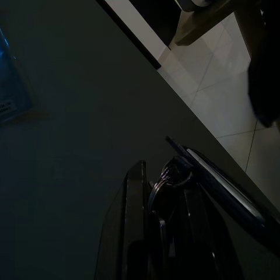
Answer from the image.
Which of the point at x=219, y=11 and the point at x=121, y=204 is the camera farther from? The point at x=219, y=11.
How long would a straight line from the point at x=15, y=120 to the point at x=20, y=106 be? 1.5 centimetres.
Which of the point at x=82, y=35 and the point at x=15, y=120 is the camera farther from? The point at x=82, y=35.
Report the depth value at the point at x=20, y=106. 24.1 centimetres.
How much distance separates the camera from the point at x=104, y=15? 33.3 centimetres.
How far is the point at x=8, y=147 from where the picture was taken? 23.0 centimetres.
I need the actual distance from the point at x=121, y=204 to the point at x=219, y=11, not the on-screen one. 49.7 centimetres.
